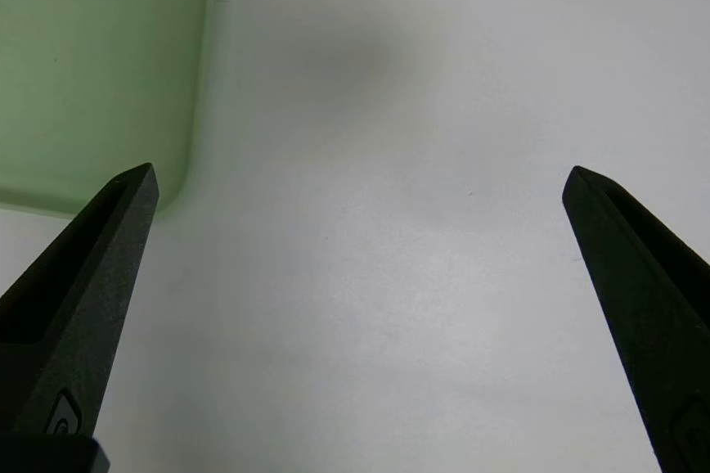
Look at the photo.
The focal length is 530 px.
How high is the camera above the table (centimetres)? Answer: 25.6 cm
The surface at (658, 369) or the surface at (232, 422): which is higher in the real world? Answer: the surface at (658, 369)
